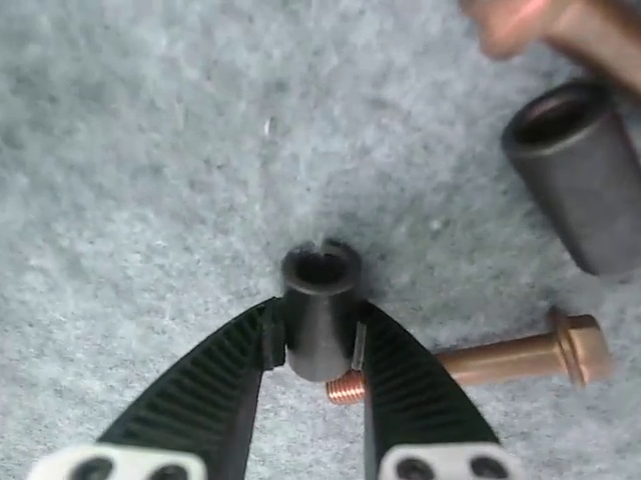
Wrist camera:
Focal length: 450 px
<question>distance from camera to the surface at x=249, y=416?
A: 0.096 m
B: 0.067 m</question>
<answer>A</answer>
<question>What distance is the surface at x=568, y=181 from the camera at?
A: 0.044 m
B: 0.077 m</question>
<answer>B</answer>
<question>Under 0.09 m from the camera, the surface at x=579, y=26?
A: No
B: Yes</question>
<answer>B</answer>
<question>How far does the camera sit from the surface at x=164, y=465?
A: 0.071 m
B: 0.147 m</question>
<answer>A</answer>
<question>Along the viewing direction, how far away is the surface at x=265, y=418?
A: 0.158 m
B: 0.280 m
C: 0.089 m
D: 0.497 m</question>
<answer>A</answer>
